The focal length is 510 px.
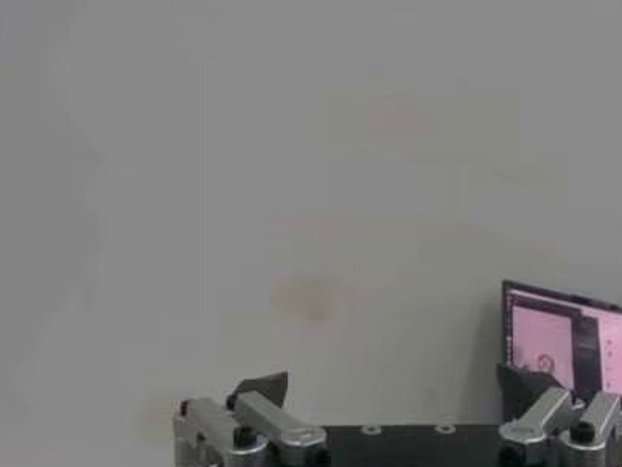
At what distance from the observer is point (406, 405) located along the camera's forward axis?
2.380ft

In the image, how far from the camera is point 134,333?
2.200 feet

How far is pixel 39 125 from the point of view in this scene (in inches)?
26.50

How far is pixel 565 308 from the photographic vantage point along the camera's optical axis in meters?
0.753

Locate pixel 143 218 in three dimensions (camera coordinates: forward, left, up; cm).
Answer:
(68.7, 21.1, 1.8)

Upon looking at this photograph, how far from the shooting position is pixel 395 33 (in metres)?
0.778

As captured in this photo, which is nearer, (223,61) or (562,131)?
(223,61)

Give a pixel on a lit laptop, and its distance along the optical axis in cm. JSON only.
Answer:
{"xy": [594, 372], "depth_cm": 72.8}

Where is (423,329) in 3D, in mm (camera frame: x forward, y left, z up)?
(745, -169, -143)

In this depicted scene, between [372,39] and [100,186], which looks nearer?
[100,186]

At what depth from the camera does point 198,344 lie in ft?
2.243

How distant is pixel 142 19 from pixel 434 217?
481 millimetres

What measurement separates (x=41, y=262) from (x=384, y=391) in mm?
475

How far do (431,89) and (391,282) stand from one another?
0.993 feet

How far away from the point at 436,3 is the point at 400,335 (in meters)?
0.513

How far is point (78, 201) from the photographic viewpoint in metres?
0.674

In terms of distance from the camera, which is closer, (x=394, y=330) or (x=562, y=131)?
(x=394, y=330)

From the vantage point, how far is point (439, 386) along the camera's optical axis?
739 millimetres
